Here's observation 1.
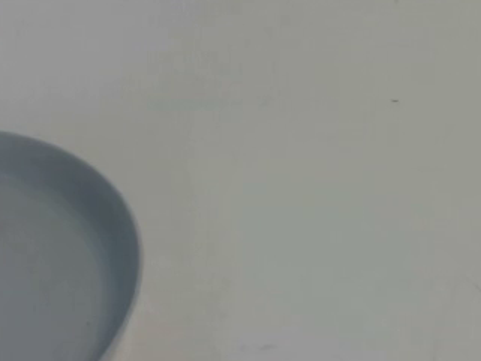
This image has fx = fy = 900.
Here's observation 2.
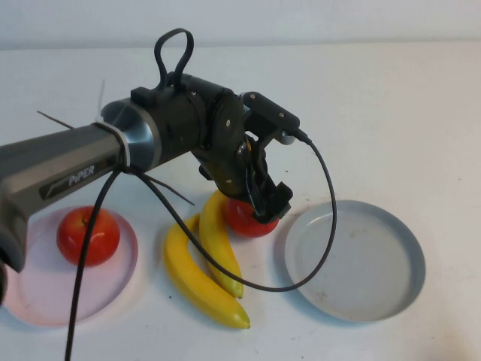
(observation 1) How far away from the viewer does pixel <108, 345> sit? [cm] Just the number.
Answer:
28.8
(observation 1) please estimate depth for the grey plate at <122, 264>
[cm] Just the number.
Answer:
31.7
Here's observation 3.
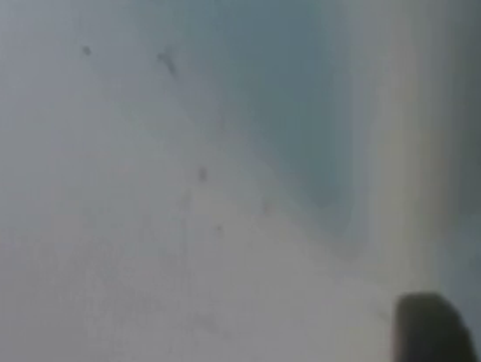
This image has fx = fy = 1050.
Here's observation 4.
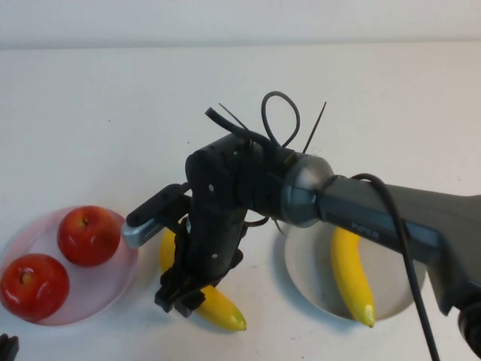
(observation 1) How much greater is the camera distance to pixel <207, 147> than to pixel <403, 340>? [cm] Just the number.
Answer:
8.5
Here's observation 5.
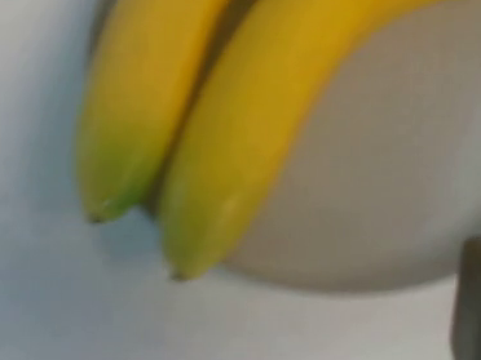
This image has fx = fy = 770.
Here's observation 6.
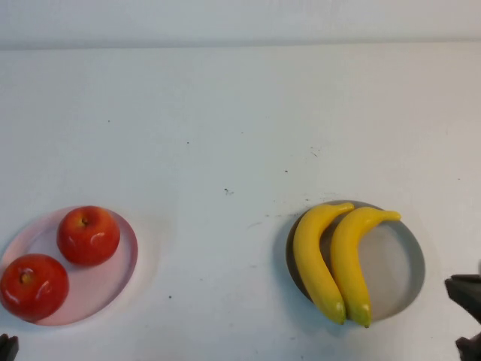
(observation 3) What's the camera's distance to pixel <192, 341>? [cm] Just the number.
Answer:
14.9
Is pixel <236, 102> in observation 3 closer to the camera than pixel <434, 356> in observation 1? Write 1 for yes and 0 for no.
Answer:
1
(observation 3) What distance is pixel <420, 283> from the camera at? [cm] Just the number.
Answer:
14.0
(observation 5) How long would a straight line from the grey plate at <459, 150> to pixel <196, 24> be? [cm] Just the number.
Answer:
10.6
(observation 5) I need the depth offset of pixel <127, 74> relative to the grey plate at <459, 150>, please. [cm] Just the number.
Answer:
-4.2
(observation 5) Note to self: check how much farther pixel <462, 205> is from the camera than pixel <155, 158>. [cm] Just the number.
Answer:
3.6
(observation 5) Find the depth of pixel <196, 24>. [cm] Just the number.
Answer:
24.9
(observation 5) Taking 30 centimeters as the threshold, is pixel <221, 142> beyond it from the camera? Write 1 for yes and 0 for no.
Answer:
0
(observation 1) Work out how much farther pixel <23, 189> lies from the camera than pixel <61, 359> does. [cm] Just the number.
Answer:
6.9
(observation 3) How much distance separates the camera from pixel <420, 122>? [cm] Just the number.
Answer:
13.5
